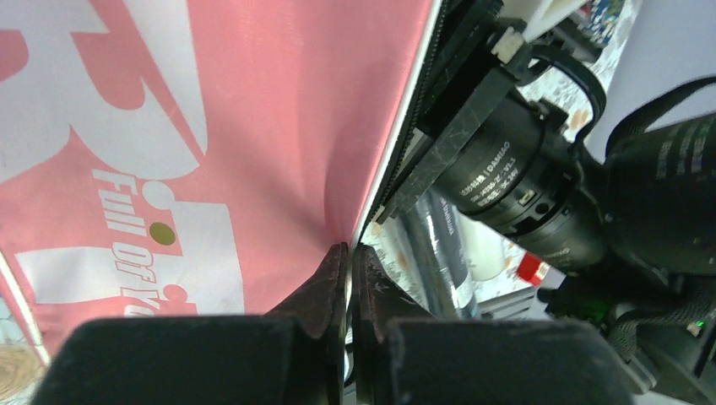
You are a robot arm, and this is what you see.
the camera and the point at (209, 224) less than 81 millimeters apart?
no

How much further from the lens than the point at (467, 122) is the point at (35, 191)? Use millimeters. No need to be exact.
39 millimeters

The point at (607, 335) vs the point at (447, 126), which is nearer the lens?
the point at (447, 126)

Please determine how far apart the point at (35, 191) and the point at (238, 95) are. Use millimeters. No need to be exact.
121 millimeters

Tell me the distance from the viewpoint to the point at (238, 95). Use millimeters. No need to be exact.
142 millimeters

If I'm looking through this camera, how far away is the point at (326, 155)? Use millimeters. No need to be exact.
139 millimeters

